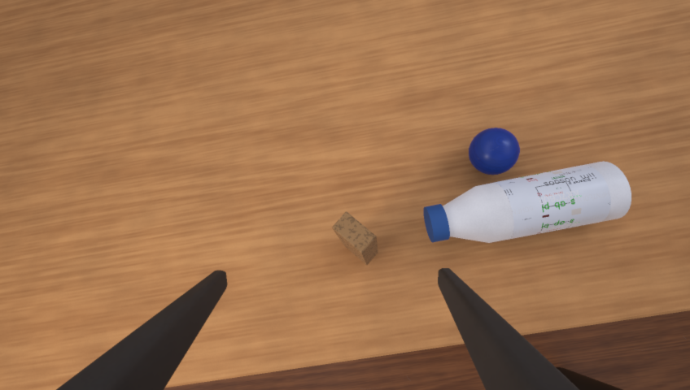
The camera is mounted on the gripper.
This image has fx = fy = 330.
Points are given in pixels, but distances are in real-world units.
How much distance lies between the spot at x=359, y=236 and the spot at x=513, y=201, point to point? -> ~12.3 cm
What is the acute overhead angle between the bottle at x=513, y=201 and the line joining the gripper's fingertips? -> ~9°
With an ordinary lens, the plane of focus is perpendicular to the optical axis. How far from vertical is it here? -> ~71°
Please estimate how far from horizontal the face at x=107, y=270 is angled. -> ~0°
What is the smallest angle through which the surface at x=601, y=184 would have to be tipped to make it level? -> ~2°
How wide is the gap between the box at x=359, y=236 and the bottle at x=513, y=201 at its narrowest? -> ~4.5 cm
